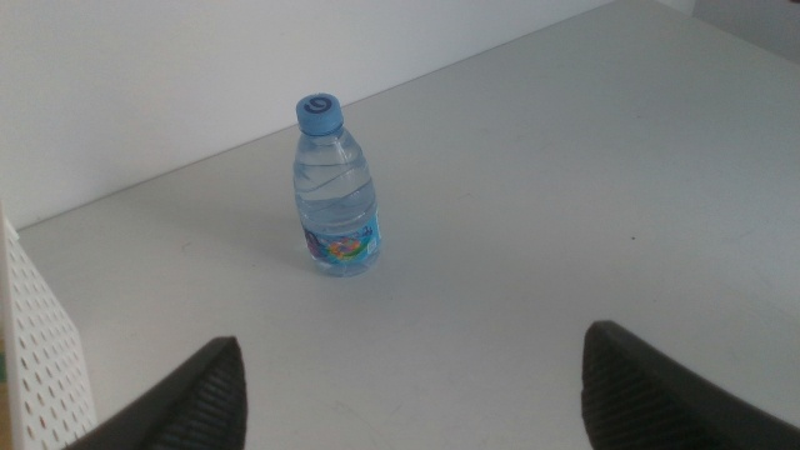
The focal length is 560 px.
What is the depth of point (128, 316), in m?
0.483
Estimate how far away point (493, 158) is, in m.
0.589
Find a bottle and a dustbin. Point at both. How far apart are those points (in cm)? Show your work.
Bottle: at (336, 188), depth ~ 41.1 cm
Dustbin: at (44, 350), depth ~ 38.6 cm
Difference across the image ~ 22.6 cm
Depth difference = 41.1 - 38.6 = 2.5 cm
Distance = sqrt(difference across the image**2 + depth difference**2) = sqrt(22.6**2 + 2.5**2) = 22.7 cm
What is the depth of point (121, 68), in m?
0.511
